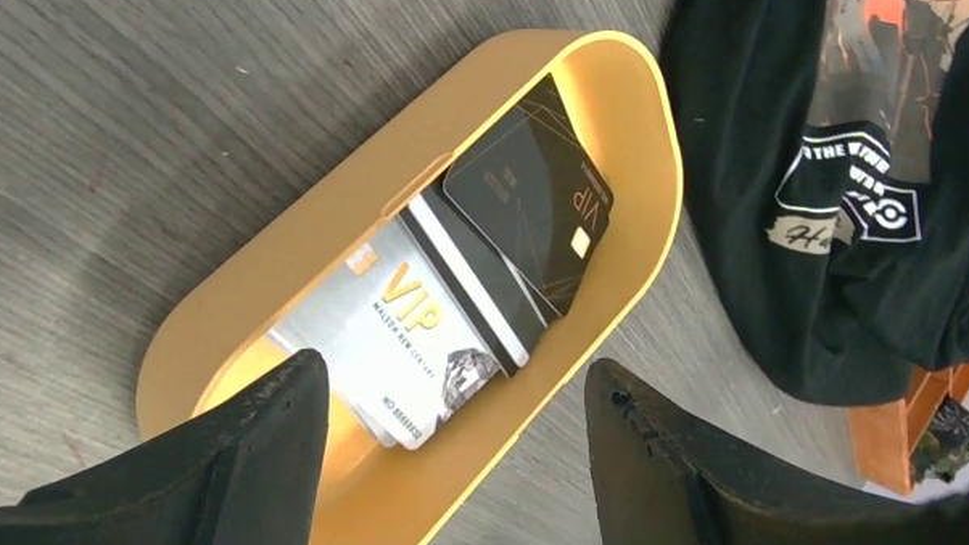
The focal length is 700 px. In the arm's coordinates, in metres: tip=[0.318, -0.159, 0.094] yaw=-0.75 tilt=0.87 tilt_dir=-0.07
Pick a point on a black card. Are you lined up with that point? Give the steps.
Black card: pixel (523, 184)
Going straight down, the gripper lands at: (311, 300)
Gap right in the picture ≈ 0.076 m
Gap up in the picture ≈ 0.023 m
Picture right, in the arm's axes = (cos(yaw), sin(yaw)) = (cos(-0.75), sin(-0.75)) = (0.732, -0.682)
Picture up, in the arm's axes = (-sin(yaw), cos(yaw)) = (0.682, 0.732)
Move = gap right * picture right + gap up * picture up = 0.076 * (0.732, -0.682) + 0.023 * (0.682, 0.732) = (0.071, -0.035) m
Goal = tip + move = (0.318, -0.159) + (0.071, -0.035) = (0.389, -0.194) m
Distance to move = sqrt(0.071^2 + (-0.035)^2) = 0.079 m
Lined up (within 0.02 m)? 0.079 >= 0.02, so no
